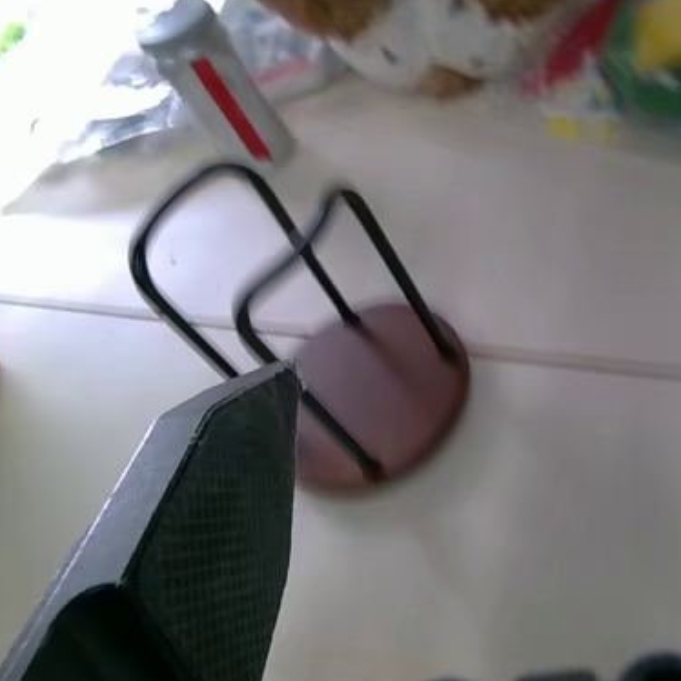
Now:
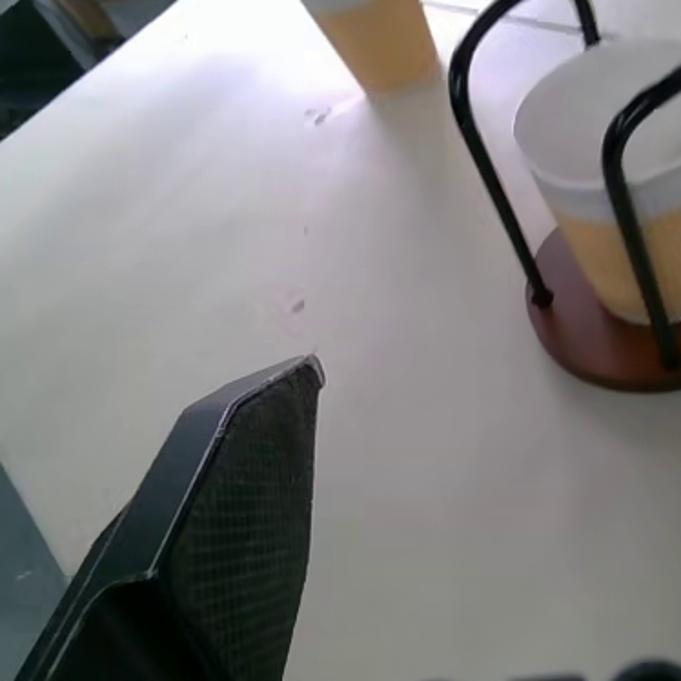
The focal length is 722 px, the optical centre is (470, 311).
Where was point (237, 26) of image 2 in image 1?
out of view
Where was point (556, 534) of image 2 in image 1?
out of view
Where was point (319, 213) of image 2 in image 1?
out of view
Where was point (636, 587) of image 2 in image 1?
out of view
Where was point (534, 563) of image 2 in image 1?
out of view
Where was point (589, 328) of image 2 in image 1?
hidden
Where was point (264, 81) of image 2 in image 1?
out of view
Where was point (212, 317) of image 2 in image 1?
out of view
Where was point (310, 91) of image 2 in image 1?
out of view
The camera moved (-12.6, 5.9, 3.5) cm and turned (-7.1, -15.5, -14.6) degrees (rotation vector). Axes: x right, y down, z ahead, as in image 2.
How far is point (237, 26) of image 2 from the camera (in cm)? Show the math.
Same point in image 1: out of view, so can't triangulate
Depth ≈ 60.8 cm
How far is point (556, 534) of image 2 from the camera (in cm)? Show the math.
Same point in image 1: out of view, so can't triangulate
Depth ≈ 23.6 cm
